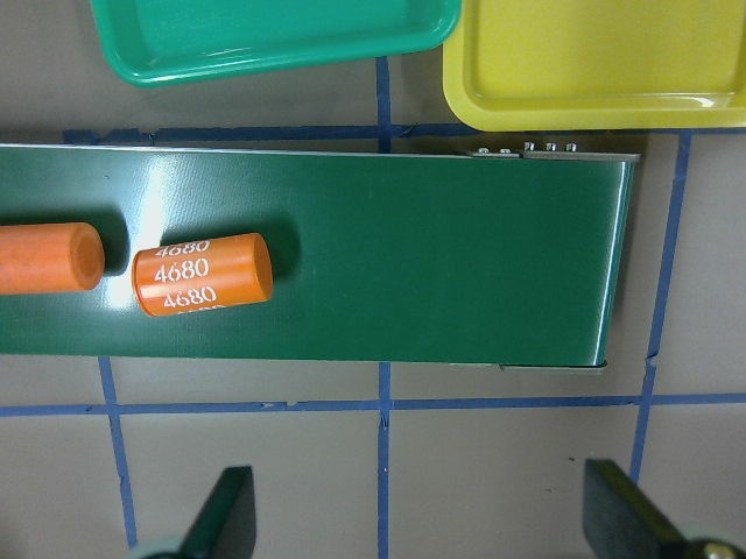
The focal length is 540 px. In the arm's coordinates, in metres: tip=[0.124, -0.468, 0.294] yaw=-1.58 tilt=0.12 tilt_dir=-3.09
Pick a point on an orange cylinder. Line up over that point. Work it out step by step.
Orange cylinder: pixel (208, 274)
Where the gripper would land: (390, 289)
Gap right in the image ≈ -0.118 m
Gap up in the image ≈ 0.020 m
Image right, in the arm's axes = (cos(yaw), sin(yaw)) = (cos(-1.58), sin(-1.58)) = (-0.009, -1.000)
Image up, in the arm's axes = (-sin(yaw), cos(yaw)) = (1.000, -0.009)
Move = gap right · image right + gap up · image up = -0.118 · (-0.009, -1.000) + 0.020 · (1.000, -0.009) = (0.021, 0.118) m
Goal = tip + move = (0.124, -0.468) + (0.021, 0.118) = (0.145, -0.350) m
Distance to move = √(0.021² + 0.118²) = 0.120 m
Already lined up (within 0.02 m)? 0.120 ≥ 0.02, so no
